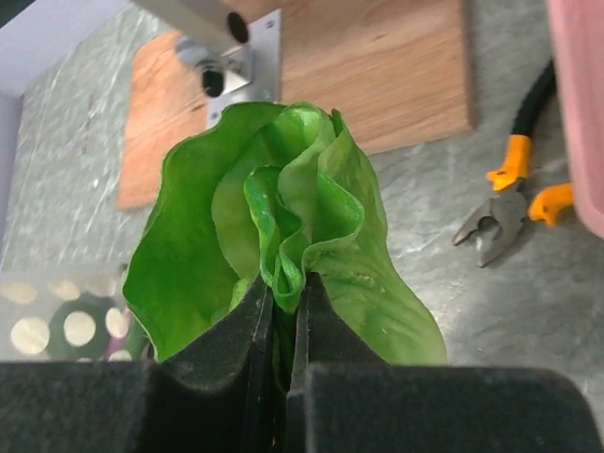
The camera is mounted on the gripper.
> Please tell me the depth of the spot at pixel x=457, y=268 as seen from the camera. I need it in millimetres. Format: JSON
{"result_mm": 309}
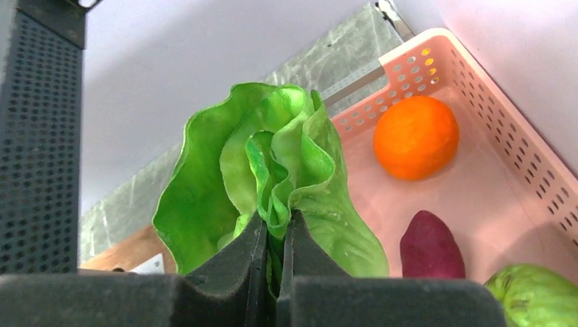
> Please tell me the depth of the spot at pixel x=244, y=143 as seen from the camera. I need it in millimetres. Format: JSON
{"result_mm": 159}
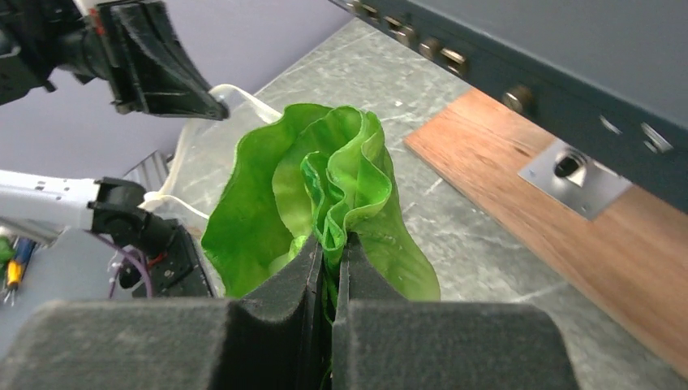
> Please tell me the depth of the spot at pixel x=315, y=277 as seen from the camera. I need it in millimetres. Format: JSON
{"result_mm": 92}
